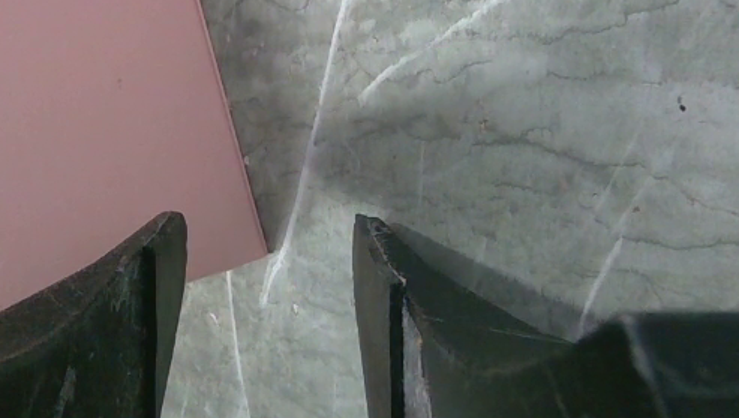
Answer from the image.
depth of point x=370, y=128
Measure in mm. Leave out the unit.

149

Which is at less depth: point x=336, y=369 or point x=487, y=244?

point x=487, y=244

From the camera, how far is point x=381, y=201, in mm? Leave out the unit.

152

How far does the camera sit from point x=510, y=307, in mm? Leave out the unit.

134

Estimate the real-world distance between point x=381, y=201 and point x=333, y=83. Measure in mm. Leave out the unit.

30

